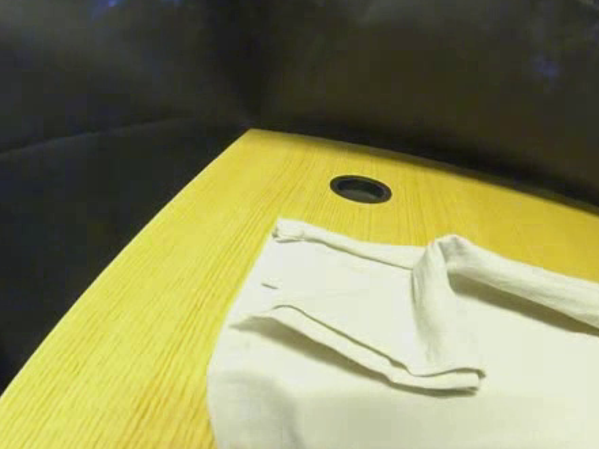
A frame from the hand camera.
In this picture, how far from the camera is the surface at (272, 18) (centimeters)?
Relative to the camera, the surface at (272, 18) sits at a depth of 38 cm.
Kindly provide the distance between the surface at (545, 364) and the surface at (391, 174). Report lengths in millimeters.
A string stretched from the surface at (545, 364) to the surface at (391, 174) would measure 263 mm.
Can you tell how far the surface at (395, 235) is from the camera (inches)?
The distance between the lens and the surface at (395, 235) is 13 in.
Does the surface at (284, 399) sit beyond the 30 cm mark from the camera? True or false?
false
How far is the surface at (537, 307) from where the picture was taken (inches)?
Measured from the camera, the surface at (537, 307) is 9 in away.
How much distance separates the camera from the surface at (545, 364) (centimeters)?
Looking through the camera, the surface at (545, 364) is about 20 cm away.
